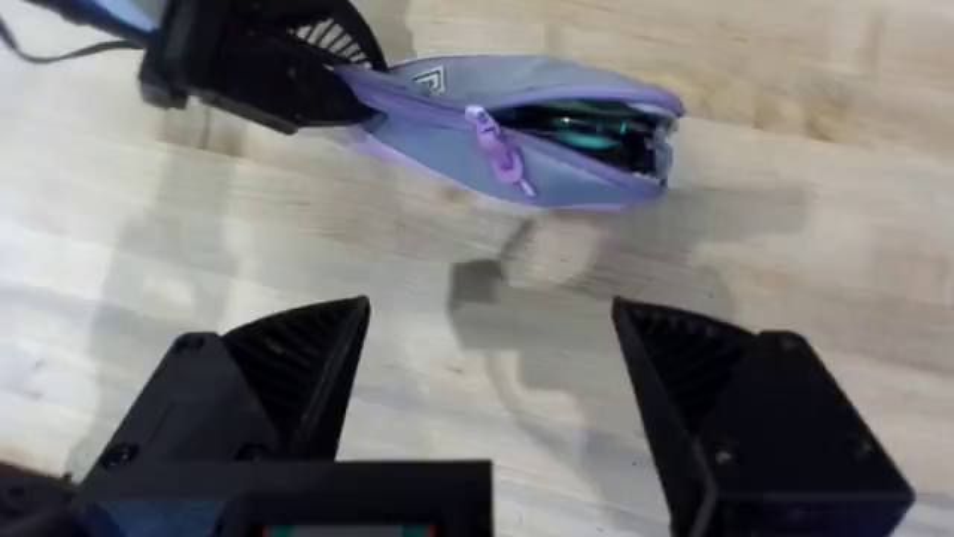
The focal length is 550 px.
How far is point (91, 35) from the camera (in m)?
0.431
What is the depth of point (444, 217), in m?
0.401
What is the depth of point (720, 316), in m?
0.379
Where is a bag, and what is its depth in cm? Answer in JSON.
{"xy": [479, 111], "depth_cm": 29.5}
